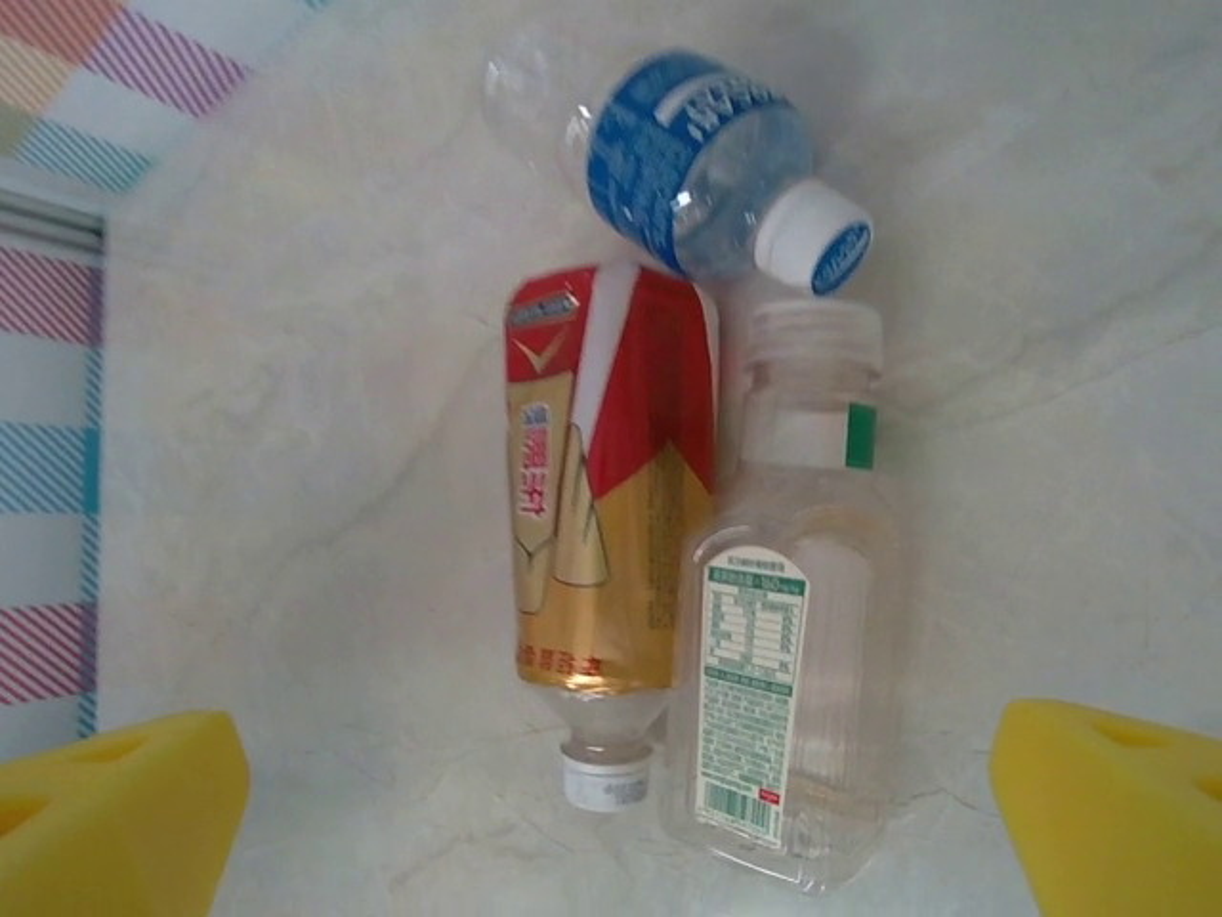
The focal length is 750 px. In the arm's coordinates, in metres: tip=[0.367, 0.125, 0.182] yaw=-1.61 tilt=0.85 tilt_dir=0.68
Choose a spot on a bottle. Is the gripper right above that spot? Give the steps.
Bottle: pixel (783, 707)
Going straight down, the gripper lands at: (950, 635)
Offset right in the image ~ -0.028 m
Offset up in the image ~ -0.015 m
Image right, in the arm's axes = (cos(yaw), sin(yaw)) = (cos(-1.61), sin(-1.61)) = (-0.039, -0.999)
Image up, in the arm's axes = (-sin(yaw), cos(yaw)) = (0.999, -0.039)
Move = offset right * image right + offset up * image up = -0.028 * (-0.039, -0.999) + (-0.015) * (0.999, -0.039) = (-0.014, 0.029) m
Target = tip + move = (0.367, 0.125) + (-0.014, 0.029) = (0.353, 0.154) m
Distance to move = sqrt((-0.014)**2 + 0.029**2) = 0.032 m
Lined up (within 0.02 m)? 0.032 >= 0.02, so no
